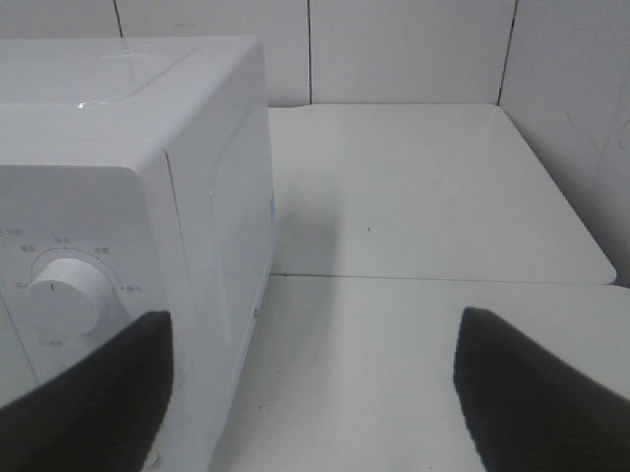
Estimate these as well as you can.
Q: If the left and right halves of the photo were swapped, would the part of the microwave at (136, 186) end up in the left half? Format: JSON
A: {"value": "no"}
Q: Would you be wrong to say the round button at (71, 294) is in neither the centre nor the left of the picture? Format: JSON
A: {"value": "yes"}
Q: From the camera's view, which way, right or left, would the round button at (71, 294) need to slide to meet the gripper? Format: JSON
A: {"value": "right"}
